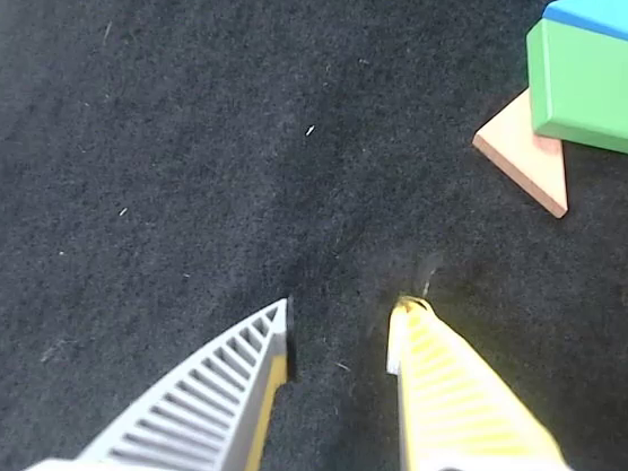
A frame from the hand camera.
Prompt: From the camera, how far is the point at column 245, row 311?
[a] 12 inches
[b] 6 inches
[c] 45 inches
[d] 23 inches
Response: b

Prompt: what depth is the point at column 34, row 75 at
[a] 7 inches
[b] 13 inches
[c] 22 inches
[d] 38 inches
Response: a

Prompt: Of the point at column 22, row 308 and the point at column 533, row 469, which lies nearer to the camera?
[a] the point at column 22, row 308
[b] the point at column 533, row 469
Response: b

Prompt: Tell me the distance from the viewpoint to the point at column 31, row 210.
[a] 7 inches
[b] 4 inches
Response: a

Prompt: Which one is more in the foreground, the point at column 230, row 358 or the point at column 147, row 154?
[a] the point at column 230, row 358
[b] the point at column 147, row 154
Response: a

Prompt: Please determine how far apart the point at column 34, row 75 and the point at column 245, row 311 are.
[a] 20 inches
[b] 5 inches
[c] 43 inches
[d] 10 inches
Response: b

